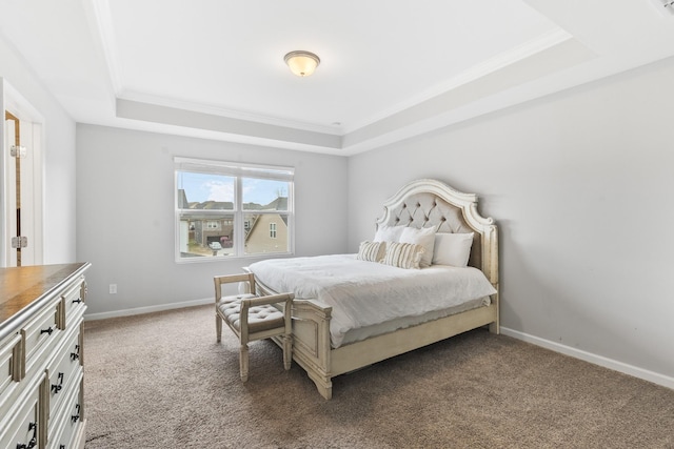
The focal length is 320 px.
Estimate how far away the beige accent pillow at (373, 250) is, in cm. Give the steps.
Edges: (357, 253), (385, 253)
Actual span: about 31.7 cm
Span in pixels = 385 - 357 = 28 px
Distance = focal length * actual span / span in pixels = 320 * 31.7 / 28 = 362.3 cm
